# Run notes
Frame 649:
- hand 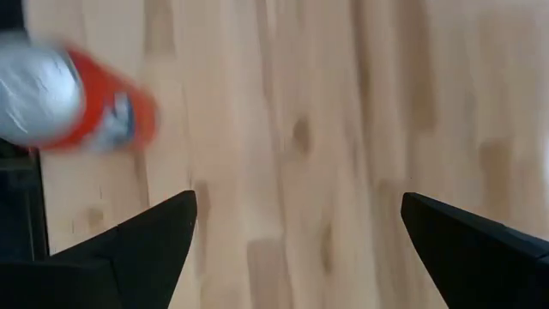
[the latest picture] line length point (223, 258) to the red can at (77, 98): 19.2 centimeters
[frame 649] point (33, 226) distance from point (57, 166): 6.0 centimeters
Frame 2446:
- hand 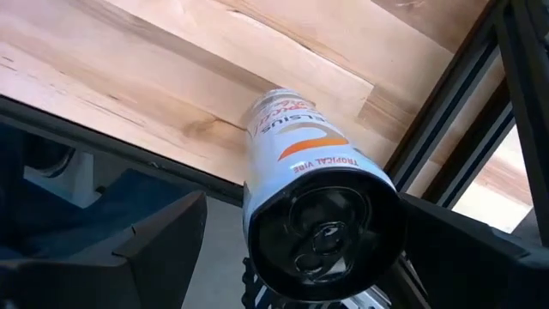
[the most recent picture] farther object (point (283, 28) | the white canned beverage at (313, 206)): Point (283, 28)
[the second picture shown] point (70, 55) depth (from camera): 20.4 centimeters
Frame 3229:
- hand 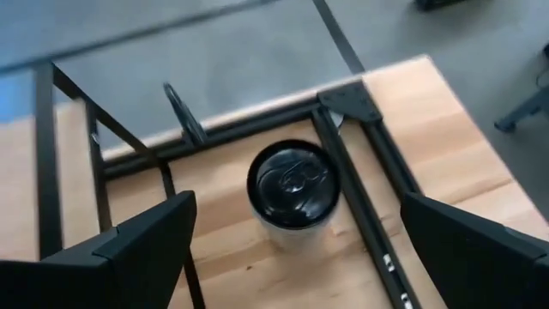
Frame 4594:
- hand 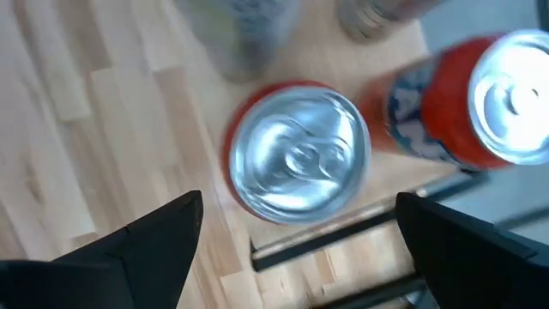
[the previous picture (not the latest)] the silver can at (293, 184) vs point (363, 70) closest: The silver can at (293, 184)
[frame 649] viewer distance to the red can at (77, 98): 15.3 centimeters
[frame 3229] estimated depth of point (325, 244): 29.5 centimeters
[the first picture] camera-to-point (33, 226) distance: 25.9 centimeters
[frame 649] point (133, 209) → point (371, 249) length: 24.5 centimeters
